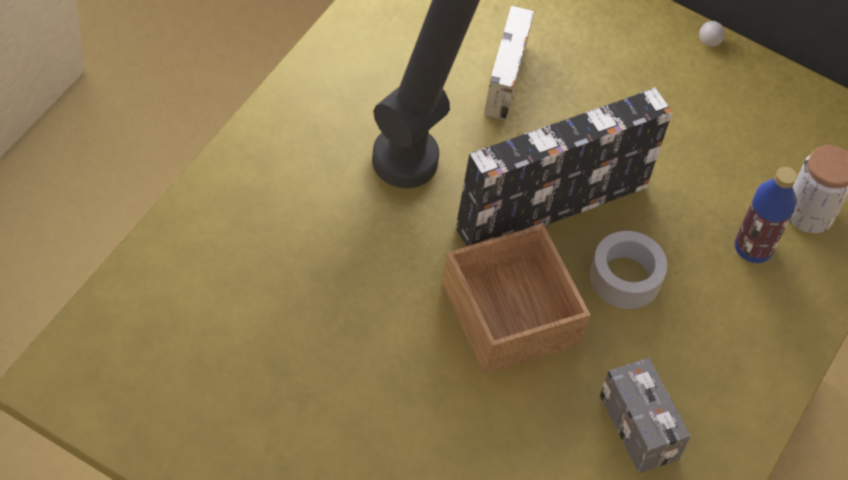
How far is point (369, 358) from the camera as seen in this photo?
2.491 metres

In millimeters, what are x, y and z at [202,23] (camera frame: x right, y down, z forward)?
(-521, -510, 3962)

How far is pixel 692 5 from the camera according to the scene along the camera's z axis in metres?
2.959

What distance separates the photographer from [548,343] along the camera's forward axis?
2.489 metres

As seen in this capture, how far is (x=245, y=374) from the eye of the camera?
96.78 inches

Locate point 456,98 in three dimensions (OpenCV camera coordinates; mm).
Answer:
(54, -233, 2776)

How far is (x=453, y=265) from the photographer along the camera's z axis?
249.3 cm

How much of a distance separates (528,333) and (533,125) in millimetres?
457

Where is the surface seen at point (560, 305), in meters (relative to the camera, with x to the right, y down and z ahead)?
(0.207, 0.099, 2.553)

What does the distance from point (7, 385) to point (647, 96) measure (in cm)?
104.0

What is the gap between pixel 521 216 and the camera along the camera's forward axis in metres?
2.588

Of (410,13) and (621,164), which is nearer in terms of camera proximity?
(621,164)

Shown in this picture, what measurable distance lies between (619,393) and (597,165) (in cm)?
37.0

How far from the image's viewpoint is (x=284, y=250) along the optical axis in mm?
2583

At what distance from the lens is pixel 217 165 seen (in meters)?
2.660

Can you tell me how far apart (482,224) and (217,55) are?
153.1 centimetres

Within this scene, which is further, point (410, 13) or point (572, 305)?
point (410, 13)

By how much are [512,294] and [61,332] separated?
0.677 metres

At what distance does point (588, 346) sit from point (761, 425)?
280mm

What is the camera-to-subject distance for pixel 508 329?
2536 millimetres
